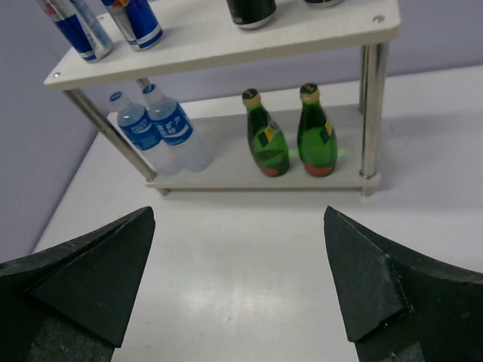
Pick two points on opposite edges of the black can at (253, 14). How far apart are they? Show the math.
Real span ≈ 5.0 cm
Edges: (231, 14), (272, 14)
Apparent span = 272 − 231 = 41 px
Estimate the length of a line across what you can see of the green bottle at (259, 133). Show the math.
Real span ≈ 5.5 cm
Edges: (247, 138), (278, 127)
Apparent span = √((278 − 247)² + (138 − 127)²) = 33 px
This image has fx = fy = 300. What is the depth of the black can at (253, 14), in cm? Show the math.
Distance = focal length × real span / apparent span = 300 × 5.0 / 41 = 36.6 cm
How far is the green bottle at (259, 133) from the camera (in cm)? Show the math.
Distance = focal length × real span / apparent span = 300 × 5.5 / 33 = 50.0 cm
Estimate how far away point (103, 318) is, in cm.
10.0
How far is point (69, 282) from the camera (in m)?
0.082
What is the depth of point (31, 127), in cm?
76.6
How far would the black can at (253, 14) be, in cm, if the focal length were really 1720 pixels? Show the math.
Distance = focal length × real span / apparent span = 1720 × 5.0 / 41 = 209.8 cm
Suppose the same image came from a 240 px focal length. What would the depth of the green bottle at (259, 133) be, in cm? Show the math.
Distance = focal length × real span / apparent span = 240 × 5.5 / 33 = 40.0 cm
